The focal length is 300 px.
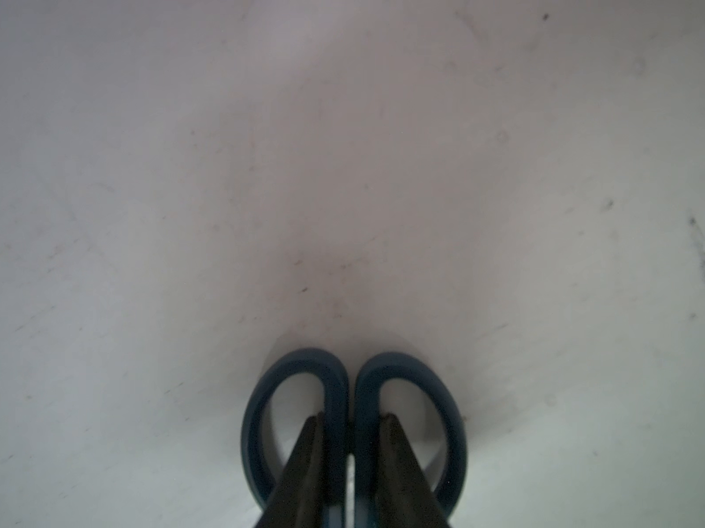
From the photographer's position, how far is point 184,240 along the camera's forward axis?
8.2 cm

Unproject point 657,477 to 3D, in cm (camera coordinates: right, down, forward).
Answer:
(8.6, 5.6, 8.6)

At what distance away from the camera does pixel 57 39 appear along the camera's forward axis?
0.08 metres

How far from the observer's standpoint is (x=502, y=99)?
77 mm

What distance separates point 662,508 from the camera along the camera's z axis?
8.7cm

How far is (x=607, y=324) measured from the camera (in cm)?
8.2

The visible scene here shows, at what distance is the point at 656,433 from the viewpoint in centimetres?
8.5

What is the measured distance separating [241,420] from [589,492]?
10.2cm

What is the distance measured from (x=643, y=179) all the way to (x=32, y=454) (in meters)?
0.19

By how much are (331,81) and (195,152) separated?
0.04m

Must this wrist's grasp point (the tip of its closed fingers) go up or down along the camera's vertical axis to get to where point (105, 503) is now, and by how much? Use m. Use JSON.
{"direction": "down", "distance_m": 0.019}

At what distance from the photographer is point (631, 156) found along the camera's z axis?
7.7cm

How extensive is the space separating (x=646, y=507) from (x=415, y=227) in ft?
0.33

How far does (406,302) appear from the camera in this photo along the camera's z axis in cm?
8.2

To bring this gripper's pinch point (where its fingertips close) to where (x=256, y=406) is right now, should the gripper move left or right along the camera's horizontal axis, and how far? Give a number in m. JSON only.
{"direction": "left", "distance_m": 0.025}

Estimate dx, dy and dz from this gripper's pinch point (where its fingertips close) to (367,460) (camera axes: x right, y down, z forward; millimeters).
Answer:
(6, -2, -17)

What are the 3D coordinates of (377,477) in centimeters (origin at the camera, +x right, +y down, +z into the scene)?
(0.7, 5.5, 8.2)

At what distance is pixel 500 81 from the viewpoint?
0.08m

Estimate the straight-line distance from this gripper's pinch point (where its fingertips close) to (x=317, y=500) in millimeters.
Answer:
26

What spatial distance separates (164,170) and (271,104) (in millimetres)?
34

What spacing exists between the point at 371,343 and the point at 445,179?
0.151 ft

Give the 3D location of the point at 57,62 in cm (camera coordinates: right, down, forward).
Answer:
(-7.9, -5.0, 7.7)
